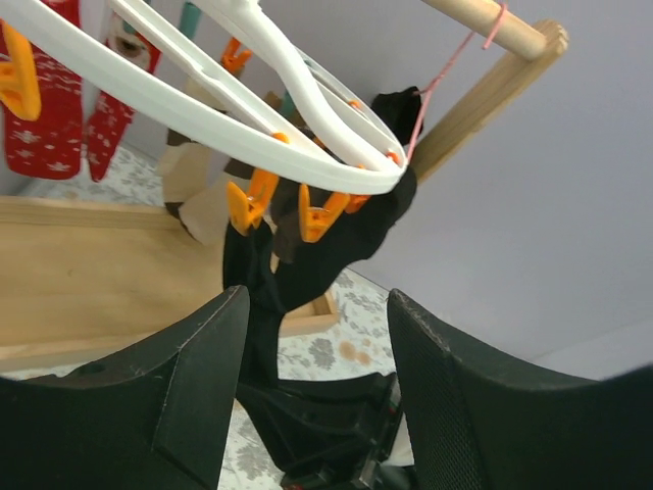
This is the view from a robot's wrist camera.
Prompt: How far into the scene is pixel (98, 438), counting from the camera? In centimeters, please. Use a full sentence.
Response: Along the camera's viewing axis, pixel (98, 438) is 5.5 cm out.

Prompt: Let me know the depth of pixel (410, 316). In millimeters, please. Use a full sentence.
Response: The distance from the camera to pixel (410, 316) is 111 mm.

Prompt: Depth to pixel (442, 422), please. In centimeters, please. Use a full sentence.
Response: The z-distance from the camera to pixel (442, 422) is 8.0 cm.

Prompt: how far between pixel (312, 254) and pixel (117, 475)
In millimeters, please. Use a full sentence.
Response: The estimated distance from pixel (117, 475) to pixel (312, 254) is 378 mm.

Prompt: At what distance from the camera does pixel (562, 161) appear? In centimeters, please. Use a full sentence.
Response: The camera sees pixel (562, 161) at a depth of 65.7 cm.

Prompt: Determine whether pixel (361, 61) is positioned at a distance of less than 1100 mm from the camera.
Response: Yep.

